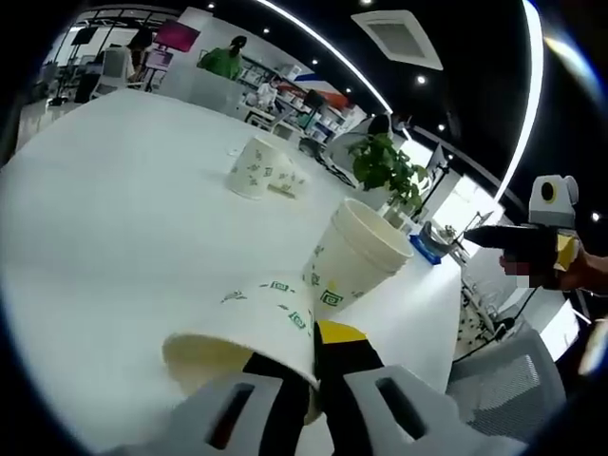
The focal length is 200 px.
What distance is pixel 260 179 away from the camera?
0.288 m

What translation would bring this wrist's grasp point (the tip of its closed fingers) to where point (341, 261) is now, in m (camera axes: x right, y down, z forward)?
(0.027, -0.026, 0.022)

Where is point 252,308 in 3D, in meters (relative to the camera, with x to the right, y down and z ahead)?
(-0.024, 0.034, 0.078)

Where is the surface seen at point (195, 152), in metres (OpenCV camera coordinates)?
(-0.215, -0.143, 0.318)

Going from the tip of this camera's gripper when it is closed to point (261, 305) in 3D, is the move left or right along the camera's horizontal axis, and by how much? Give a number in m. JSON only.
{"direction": "left", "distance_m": 0.018}

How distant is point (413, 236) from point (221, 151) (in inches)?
29.81

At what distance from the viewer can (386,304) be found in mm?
268

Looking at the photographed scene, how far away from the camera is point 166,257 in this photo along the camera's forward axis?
134 millimetres

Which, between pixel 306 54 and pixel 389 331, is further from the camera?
pixel 306 54

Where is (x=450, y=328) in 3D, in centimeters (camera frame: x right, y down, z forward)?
(31.4, 22.2, 32.2)

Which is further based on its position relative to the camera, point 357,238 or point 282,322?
point 357,238

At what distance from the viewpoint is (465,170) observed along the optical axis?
4.247m

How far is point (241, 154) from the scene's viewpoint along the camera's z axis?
0.278 metres

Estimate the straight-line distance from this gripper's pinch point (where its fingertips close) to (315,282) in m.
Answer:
0.040

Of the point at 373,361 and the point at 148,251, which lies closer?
the point at 373,361

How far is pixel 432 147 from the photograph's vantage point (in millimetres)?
4713

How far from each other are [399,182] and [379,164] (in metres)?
0.113

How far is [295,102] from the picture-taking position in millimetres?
4844

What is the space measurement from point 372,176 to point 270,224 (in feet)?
1.994

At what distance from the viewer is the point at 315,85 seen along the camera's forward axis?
4.890 m

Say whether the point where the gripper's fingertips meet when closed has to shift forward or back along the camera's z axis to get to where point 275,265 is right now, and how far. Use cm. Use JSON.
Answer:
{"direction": "forward", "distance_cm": 8.7}

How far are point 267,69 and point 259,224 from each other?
5519mm

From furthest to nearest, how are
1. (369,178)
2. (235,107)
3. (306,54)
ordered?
1. (306,54)
2. (235,107)
3. (369,178)

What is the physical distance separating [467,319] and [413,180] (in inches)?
161.17

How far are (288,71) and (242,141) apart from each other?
5.331 m

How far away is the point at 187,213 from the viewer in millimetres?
190

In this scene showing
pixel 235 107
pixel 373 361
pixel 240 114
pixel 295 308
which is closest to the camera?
pixel 373 361
